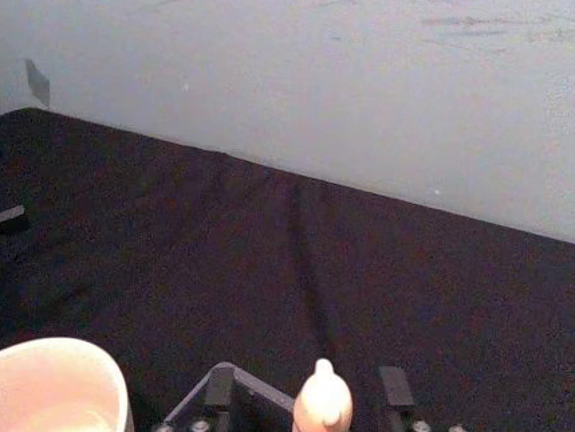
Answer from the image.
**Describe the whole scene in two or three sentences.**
A black cloth covers a surface that meets a pale grey, scuffed wall. Along the bottom edge are a pale round container, part of a dark tray, and a light-coloured object with a small rounded knob on top, with dark gripper fingers on either side of it. Most of the cloth is empty.

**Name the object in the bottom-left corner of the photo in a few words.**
A pale pinkish cup or bowl

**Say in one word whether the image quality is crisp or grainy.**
Grainy

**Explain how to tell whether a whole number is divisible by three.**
Add up its digits, and if that sum is divisible by three, so is the number.

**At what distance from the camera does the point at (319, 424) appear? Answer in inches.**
roughly 5.5 inches

